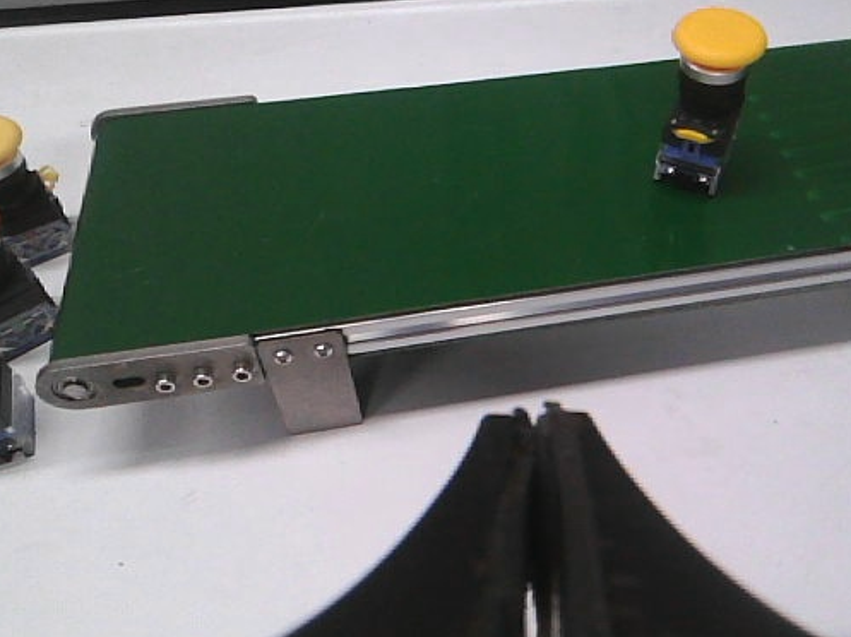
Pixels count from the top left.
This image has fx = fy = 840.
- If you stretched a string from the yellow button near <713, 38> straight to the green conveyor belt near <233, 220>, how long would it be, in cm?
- 21.9 cm
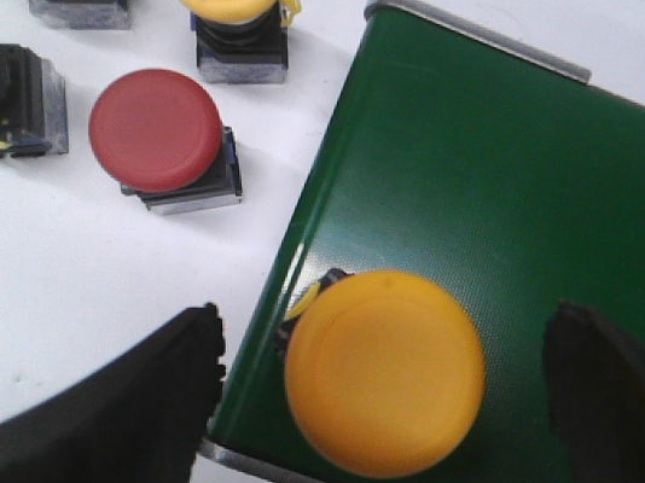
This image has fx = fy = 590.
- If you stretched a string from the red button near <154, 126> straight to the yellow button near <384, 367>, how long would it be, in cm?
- 10.9 cm
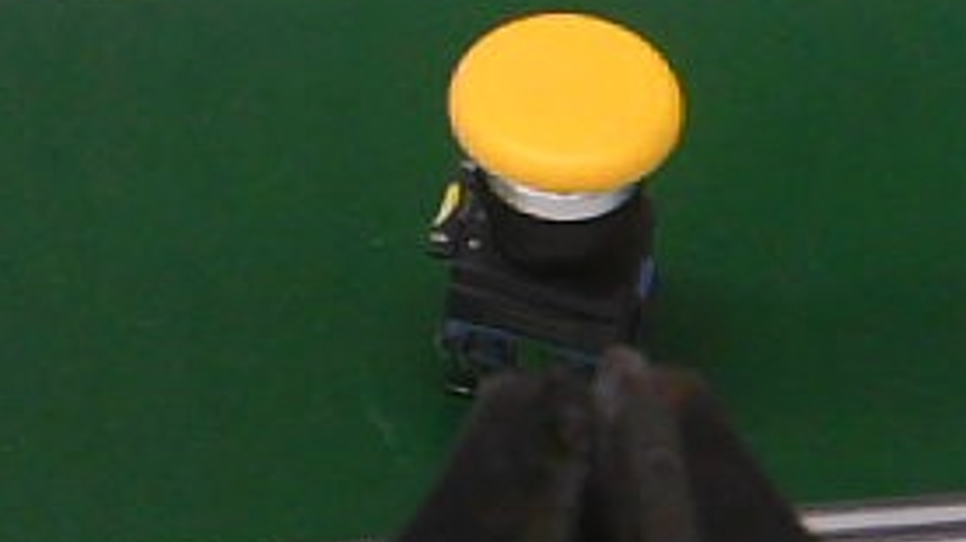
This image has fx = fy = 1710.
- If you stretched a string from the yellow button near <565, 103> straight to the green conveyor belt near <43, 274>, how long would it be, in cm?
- 12.1 cm
